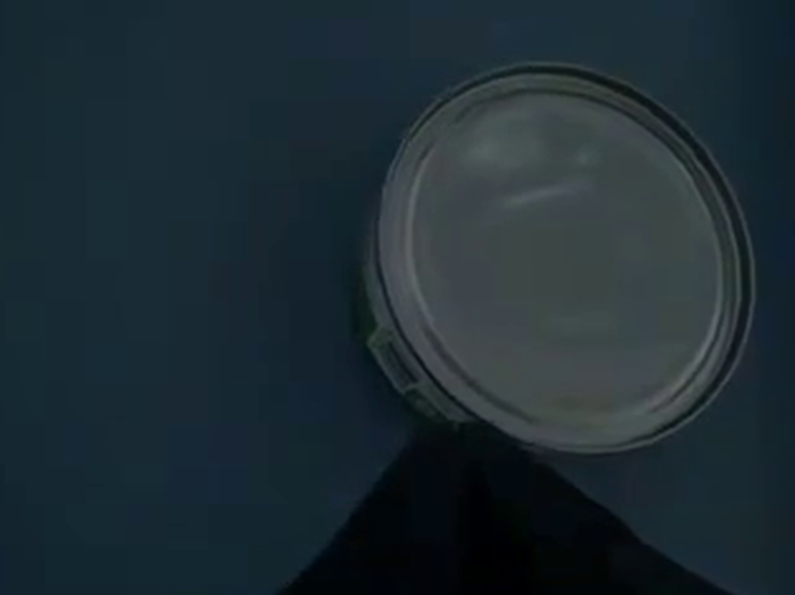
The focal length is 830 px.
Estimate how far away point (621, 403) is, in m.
0.171
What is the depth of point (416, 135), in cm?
17.7
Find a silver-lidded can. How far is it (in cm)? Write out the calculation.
Pixel: (558, 251)
Endpoints: (380, 205), (751, 315)
Size in pixels = sqrt((751 - 380)^2 + (315 - 205)^2) = 387 px
Actual size ≈ 8.5 cm
Depth = focal length * actual size / size in pixels = 830 * 8.5 / 387 = 18.2 cm
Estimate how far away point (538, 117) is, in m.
0.183
